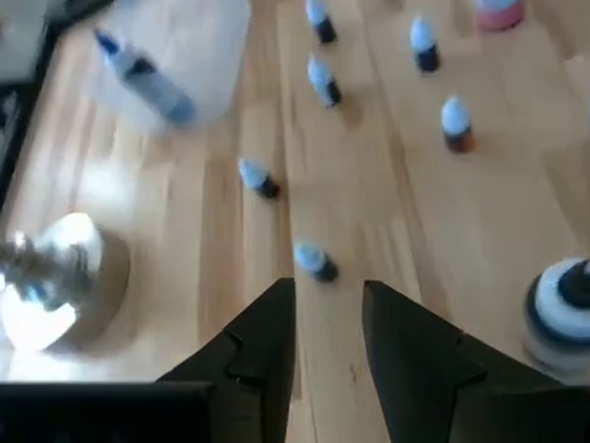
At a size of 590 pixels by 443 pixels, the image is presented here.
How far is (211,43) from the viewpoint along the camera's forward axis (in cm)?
51.7

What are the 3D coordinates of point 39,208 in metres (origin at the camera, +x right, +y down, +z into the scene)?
(-0.314, -0.016, 0.512)

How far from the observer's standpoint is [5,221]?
53.2cm

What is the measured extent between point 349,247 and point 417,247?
5.0 centimetres

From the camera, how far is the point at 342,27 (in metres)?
0.428

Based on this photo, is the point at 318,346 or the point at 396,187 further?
the point at 396,187

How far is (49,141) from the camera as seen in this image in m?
0.576

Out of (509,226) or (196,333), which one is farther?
(196,333)

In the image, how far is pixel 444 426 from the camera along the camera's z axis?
63 millimetres

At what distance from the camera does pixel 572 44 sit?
0.312 metres

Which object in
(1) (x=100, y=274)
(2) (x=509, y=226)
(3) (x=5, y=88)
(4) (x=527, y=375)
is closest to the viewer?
(4) (x=527, y=375)

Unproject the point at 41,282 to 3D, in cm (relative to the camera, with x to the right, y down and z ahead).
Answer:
(-22.2, 5.3, 36.5)

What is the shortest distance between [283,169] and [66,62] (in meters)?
0.504

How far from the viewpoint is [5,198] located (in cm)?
55.8

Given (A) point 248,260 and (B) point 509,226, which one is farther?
(A) point 248,260

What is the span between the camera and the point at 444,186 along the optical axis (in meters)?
0.304

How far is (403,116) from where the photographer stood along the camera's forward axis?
1.138 feet

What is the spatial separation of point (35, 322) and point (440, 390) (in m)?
0.404

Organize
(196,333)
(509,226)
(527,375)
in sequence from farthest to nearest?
(196,333)
(509,226)
(527,375)

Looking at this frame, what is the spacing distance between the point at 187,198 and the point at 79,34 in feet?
1.578

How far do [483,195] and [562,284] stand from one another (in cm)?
11.8

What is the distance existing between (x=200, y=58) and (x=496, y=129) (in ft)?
1.171

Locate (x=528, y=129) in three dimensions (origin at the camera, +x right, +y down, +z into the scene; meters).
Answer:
(0.167, -0.065, 0.296)
